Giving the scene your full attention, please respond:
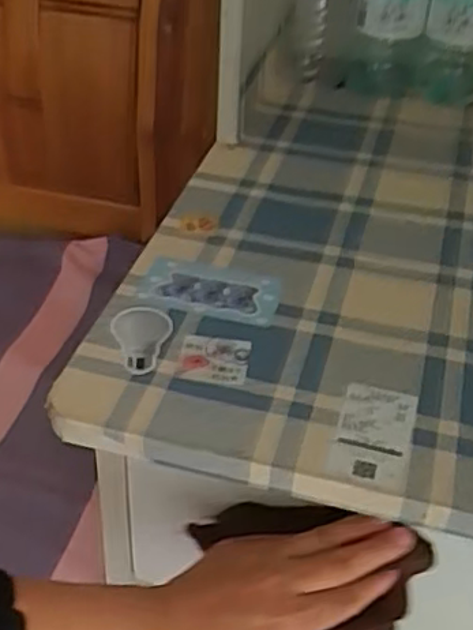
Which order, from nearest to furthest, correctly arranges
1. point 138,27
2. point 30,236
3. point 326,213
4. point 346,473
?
point 346,473, point 326,213, point 138,27, point 30,236

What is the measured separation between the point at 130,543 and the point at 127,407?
0.13 metres

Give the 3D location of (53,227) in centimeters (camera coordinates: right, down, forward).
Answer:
(-21.7, -10.3, 95.8)

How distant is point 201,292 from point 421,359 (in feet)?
0.47

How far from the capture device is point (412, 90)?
0.84 m

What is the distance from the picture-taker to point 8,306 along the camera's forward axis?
2.877 feet

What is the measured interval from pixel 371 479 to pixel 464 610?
0.15m

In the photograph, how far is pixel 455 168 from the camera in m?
0.68

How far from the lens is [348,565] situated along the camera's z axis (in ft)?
1.37

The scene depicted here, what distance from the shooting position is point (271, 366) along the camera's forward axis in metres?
0.46

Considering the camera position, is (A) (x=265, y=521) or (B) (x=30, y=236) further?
(B) (x=30, y=236)

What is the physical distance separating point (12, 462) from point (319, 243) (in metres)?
0.33

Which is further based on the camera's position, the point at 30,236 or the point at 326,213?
the point at 30,236

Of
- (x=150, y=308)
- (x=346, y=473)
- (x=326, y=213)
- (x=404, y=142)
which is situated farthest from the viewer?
(x=404, y=142)

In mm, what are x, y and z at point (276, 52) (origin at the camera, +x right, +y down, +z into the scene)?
(37, -255, 825)

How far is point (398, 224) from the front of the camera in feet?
1.98

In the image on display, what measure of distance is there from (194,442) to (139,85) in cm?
54.2

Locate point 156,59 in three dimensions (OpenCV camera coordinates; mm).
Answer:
(-83, -257, 845)

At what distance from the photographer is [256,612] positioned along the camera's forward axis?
0.39 metres

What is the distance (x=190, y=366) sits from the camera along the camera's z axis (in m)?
0.47

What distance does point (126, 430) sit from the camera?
1.368 ft

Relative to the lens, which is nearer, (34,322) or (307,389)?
(307,389)

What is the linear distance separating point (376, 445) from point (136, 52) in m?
0.56
